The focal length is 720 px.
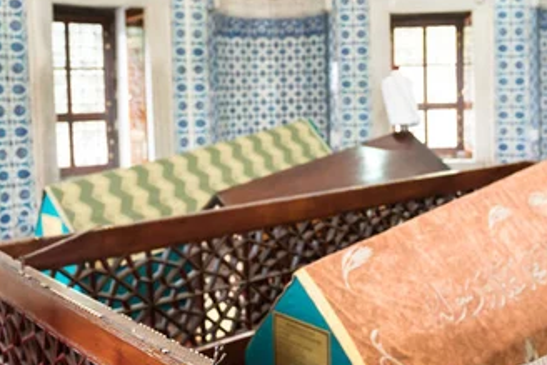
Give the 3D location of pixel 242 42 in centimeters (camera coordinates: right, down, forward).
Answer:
(-35, -159, 815)

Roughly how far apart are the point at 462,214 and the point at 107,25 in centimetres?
545

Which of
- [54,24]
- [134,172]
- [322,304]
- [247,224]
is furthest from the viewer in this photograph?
[54,24]

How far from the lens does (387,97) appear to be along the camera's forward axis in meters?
6.39

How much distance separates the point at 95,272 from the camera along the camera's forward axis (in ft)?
9.96

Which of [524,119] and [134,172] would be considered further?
[524,119]

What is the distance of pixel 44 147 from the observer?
6673mm

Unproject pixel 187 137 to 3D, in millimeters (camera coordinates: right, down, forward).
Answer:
(-860, -464, 7418)

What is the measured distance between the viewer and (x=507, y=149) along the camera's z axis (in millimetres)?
7670

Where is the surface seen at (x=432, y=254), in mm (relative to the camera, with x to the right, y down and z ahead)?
(572, 258, 2545)

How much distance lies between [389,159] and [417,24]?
3.45 metres

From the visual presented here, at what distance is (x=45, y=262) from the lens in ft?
9.14

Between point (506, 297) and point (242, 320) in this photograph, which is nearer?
point (506, 297)

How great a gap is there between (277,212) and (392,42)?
4956mm

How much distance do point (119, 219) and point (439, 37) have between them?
16.6ft

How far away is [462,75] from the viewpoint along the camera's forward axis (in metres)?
8.09

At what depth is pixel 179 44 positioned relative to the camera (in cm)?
727

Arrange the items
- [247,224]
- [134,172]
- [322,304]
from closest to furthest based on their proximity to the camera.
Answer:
[322,304], [247,224], [134,172]

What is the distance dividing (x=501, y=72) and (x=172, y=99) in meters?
3.50

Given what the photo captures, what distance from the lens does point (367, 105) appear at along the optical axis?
7.80 m

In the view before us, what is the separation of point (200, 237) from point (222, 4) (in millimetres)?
4972

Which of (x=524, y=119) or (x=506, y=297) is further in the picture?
(x=524, y=119)

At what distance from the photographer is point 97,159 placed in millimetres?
7549
